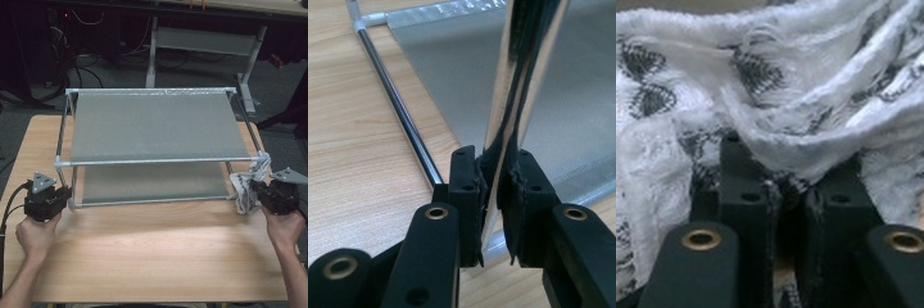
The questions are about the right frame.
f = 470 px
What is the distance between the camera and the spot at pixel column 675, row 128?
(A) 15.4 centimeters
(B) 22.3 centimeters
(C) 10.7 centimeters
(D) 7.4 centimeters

C

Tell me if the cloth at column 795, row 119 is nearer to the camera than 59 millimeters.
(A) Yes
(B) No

B

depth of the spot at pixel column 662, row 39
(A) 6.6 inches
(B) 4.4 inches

B

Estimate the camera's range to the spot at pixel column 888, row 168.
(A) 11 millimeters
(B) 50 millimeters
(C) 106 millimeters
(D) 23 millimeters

C

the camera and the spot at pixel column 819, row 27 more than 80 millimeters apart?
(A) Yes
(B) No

A

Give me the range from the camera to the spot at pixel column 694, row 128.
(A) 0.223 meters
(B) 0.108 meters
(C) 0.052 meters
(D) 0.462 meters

B

